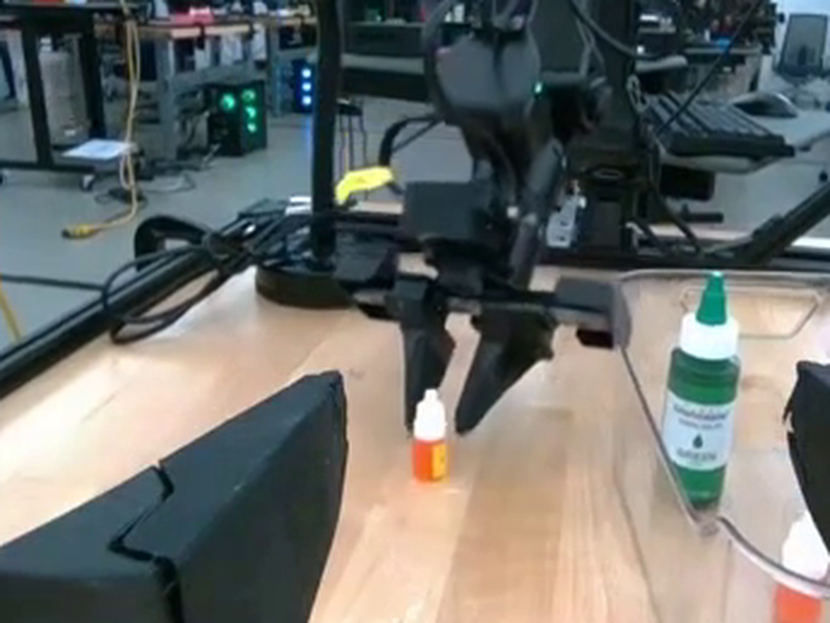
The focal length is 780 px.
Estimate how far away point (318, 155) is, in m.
0.678
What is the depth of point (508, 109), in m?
0.441
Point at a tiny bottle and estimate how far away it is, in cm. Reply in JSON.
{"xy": [427, 448], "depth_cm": 42.5}
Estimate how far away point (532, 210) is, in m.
0.466
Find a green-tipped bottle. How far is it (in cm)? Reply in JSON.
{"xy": [706, 359], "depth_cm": 38.5}
